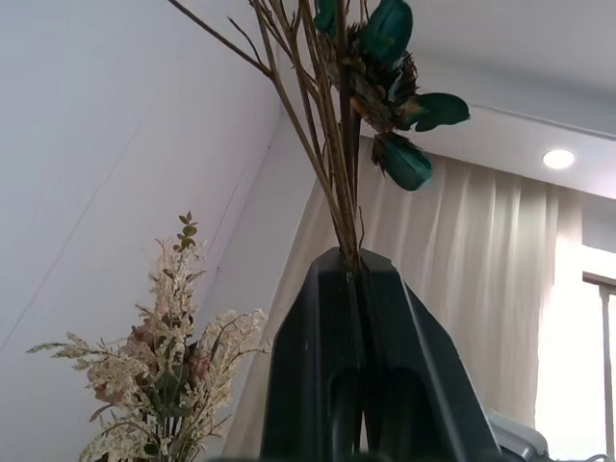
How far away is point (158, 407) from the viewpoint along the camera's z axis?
0.257 m

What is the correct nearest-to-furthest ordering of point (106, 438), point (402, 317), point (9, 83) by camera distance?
1. point (402, 317)
2. point (106, 438)
3. point (9, 83)

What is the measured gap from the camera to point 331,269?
8.3 cm

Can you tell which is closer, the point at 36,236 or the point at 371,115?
the point at 371,115

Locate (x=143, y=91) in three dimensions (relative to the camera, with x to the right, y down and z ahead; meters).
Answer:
(-0.407, -0.354, 0.923)

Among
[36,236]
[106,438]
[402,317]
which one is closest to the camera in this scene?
[402,317]

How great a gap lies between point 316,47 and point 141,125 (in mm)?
978

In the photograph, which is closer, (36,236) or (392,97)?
(392,97)

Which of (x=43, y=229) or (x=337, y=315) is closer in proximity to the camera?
(x=337, y=315)

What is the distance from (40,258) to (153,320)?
0.681 m

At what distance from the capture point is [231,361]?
11.94 inches

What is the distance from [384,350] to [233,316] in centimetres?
26.6

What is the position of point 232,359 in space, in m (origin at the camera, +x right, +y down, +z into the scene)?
(-0.061, 0.101, 0.304)

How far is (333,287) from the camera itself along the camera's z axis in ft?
0.250

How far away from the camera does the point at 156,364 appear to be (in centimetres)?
25.8

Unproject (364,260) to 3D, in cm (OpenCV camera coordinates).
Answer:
(1.2, 0.6, 8.5)

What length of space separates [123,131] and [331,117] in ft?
3.124

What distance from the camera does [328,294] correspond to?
0.074 meters

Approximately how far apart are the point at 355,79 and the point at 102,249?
3.302 feet

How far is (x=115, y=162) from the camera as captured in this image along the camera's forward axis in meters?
0.901

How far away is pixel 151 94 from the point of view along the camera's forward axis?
3.118 ft

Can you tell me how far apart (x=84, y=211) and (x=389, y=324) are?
0.950 m

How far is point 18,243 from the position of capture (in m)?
0.717
